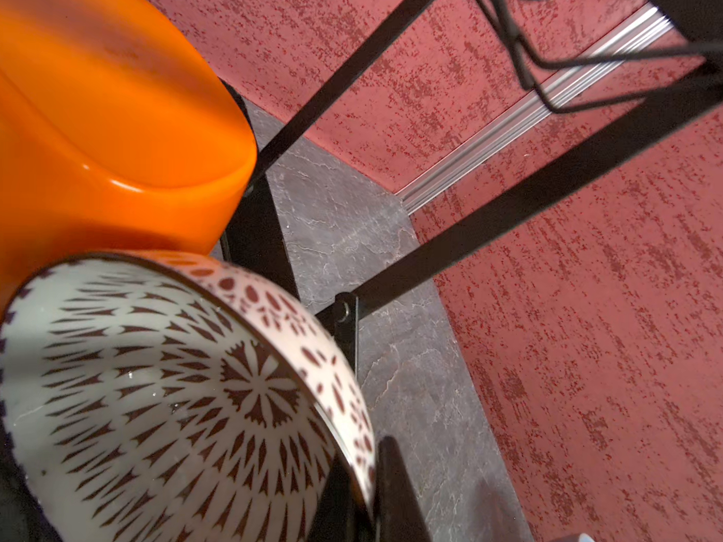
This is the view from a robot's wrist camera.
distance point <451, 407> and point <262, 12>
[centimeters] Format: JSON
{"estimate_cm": 42.7}

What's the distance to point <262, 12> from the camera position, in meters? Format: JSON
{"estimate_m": 0.318}

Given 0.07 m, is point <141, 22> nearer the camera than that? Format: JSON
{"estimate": false}

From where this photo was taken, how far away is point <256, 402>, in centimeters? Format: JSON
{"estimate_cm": 13.3}

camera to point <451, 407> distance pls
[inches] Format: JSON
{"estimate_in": 15.8}

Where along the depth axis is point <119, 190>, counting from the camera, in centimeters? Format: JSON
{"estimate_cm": 9.1}

